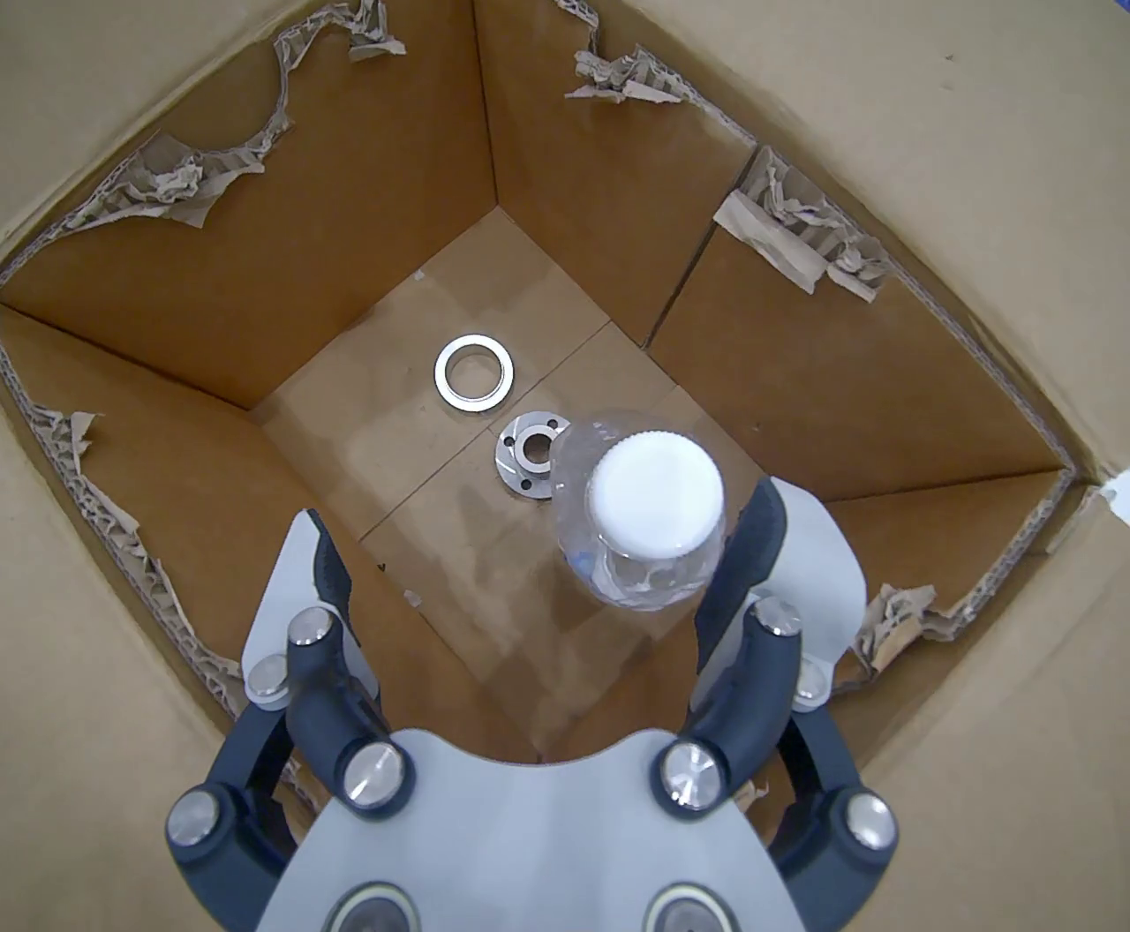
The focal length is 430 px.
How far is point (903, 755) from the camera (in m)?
0.11
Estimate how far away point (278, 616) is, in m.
0.09
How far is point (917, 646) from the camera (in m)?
0.13
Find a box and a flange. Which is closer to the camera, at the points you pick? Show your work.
Box: at (263, 221), depth ≈ 18.4 cm
Flange: at (525, 454), depth ≈ 27.6 cm
Depths: 18.4 < 27.6
Answer: box
